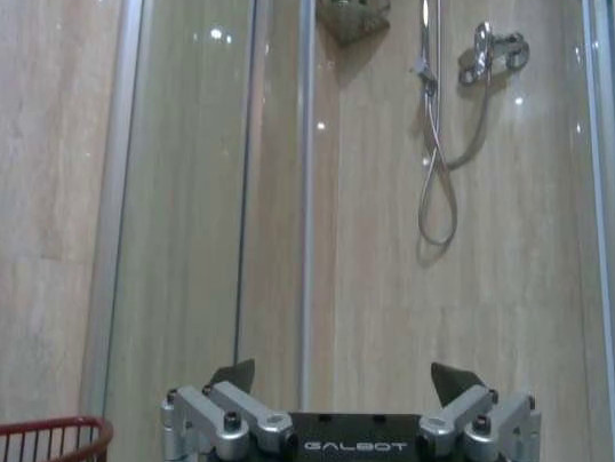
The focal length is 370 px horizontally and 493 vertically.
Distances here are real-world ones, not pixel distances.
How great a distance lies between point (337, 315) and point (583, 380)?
75.7 centimetres

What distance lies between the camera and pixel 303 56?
56.6 centimetres

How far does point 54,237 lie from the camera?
71.7cm

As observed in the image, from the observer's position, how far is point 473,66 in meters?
1.23

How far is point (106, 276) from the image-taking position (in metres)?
0.75

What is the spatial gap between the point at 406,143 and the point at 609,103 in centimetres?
73.0

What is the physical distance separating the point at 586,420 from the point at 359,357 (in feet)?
2.17

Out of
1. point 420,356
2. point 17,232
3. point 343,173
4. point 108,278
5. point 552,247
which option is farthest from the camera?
point 343,173

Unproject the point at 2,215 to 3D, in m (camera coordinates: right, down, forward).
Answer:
(-0.516, -0.019, 0.662)

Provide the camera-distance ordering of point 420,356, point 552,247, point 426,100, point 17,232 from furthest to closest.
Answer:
point 426,100 → point 420,356 → point 552,247 → point 17,232

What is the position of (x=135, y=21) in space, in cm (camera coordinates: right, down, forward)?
(-37.4, -34.3, 84.9)

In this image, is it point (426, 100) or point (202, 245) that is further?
point (426, 100)

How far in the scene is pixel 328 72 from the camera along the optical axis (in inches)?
58.88

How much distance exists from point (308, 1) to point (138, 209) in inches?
16.97

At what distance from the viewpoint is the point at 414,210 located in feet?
4.20

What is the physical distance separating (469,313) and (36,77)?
3.750ft

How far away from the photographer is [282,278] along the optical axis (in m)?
0.53

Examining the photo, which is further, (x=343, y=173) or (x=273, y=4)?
(x=343, y=173)

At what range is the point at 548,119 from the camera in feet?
3.56

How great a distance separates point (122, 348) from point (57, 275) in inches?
6.07

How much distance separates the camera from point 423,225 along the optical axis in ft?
4.11

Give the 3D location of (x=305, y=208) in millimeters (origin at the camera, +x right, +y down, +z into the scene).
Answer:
(-1, -23, 532)
